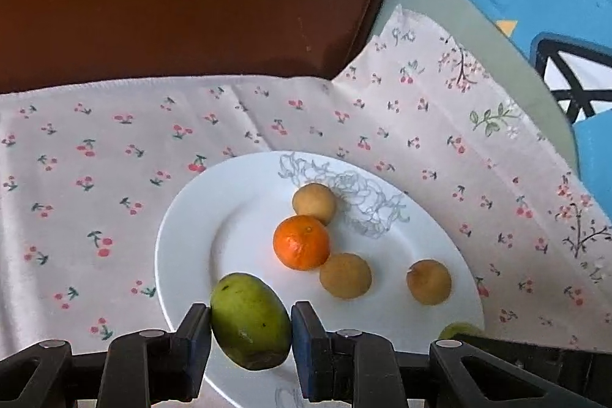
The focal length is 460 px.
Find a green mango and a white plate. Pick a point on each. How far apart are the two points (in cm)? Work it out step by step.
Green mango: pixel (248, 317), depth ≈ 14.0 cm
White plate: pixel (218, 226), depth ≈ 26.3 cm
Gap across the image ≈ 3.0 cm
Depth gap = 26.3 - 14.0 = 12.3 cm
Straight-line distance = √(gap across the image² + depth gap²) = √(3.0² + 12.3²) = 12.7 cm
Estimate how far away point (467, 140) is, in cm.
33.8
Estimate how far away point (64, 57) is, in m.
0.308
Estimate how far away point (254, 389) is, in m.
0.194
